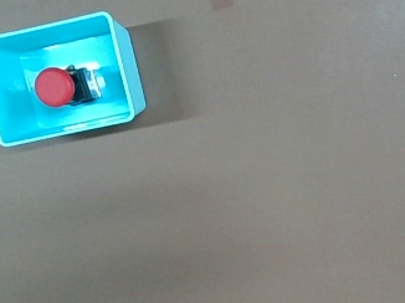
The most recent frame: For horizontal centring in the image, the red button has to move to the right.
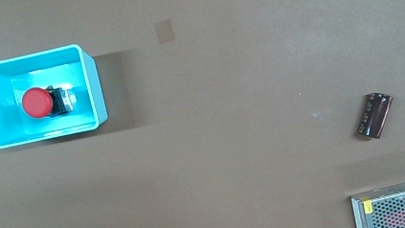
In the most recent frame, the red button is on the left.
